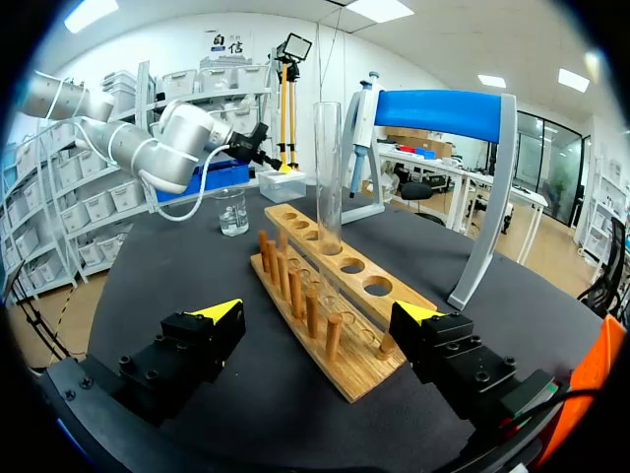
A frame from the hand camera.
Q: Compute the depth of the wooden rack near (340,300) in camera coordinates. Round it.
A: 9 in.
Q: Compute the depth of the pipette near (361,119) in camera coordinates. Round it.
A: 12 in.
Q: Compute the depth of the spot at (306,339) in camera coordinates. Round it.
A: 7 in.
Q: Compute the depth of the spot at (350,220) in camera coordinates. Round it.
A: 17 in.
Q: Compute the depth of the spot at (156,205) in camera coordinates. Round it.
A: 49 in.
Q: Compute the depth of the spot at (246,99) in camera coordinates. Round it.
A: 53 in.
